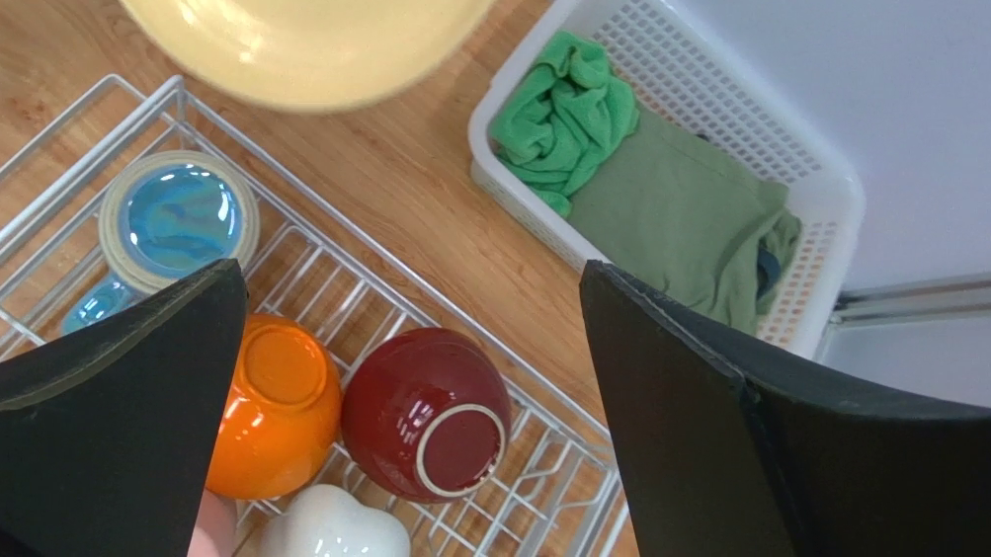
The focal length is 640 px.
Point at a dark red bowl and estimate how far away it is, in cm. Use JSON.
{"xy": [427, 407], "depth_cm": 38.4}
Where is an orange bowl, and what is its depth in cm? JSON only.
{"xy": [282, 415], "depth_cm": 35.9}
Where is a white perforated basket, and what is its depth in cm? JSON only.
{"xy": [695, 84], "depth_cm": 61.6}
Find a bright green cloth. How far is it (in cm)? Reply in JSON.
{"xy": [563, 123], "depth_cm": 54.7}
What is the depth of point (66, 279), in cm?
46.0
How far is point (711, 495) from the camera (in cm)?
8.3
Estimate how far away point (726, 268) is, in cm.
58.7
